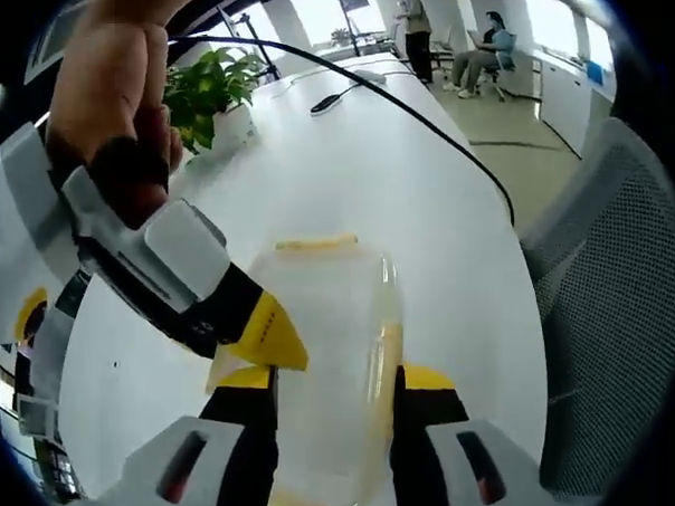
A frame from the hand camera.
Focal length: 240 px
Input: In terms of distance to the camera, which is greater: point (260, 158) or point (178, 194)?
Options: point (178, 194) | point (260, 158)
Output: point (178, 194)
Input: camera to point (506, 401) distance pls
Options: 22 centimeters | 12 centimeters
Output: 12 centimeters
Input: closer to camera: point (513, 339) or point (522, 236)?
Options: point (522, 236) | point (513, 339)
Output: point (513, 339)
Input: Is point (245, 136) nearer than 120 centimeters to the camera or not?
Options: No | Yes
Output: Yes
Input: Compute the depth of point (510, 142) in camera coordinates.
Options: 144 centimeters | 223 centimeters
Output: 144 centimeters
